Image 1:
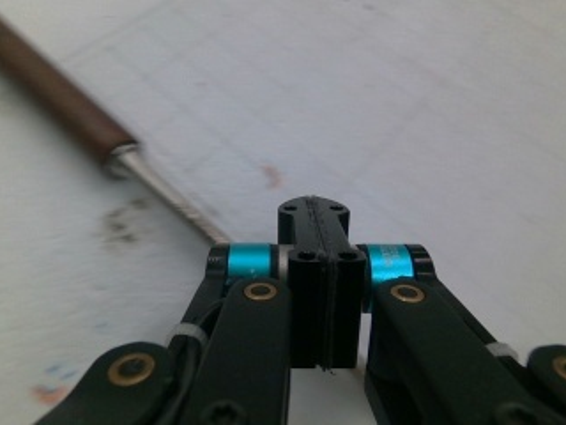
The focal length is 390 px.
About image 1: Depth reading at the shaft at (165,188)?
Around 13.8 cm
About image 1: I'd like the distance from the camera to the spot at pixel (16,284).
Around 11.7 cm
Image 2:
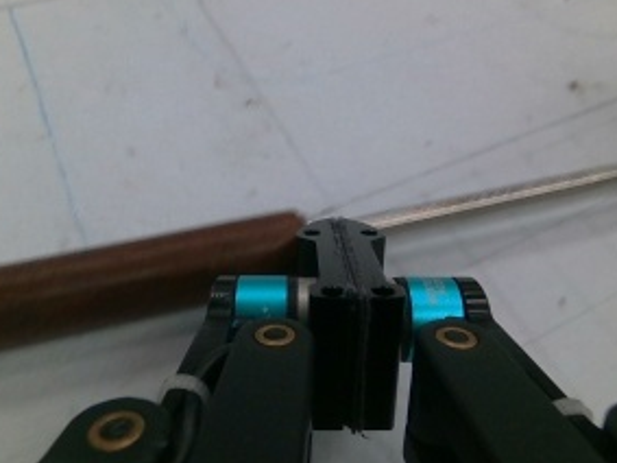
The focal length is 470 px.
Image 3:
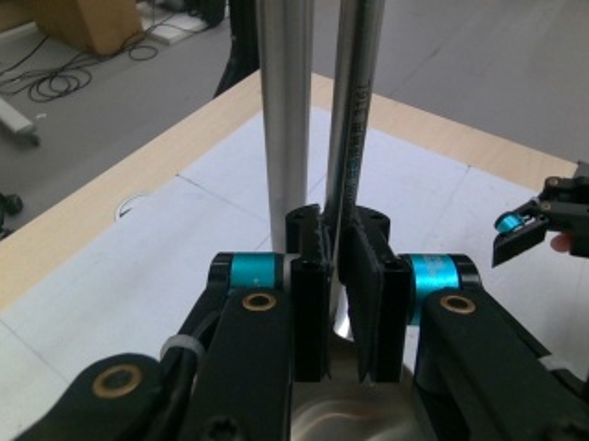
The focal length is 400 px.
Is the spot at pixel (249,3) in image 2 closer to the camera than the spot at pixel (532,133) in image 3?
Yes
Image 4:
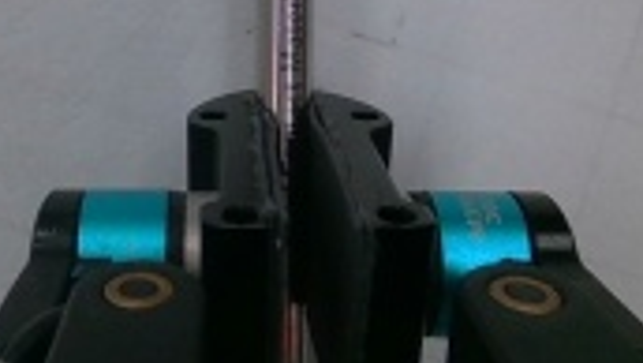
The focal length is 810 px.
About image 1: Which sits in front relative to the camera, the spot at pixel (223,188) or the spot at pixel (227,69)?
The spot at pixel (223,188)
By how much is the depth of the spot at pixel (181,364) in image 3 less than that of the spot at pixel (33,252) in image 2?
5.5 cm
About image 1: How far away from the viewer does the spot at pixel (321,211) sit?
Around 9.3 cm
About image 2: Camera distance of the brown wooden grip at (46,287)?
Around 10.2 cm
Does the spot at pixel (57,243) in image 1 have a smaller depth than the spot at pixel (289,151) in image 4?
No
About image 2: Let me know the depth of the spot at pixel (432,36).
Around 18.0 cm
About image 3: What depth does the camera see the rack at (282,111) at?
Around 14.4 cm
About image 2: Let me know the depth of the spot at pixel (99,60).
Around 15.5 cm
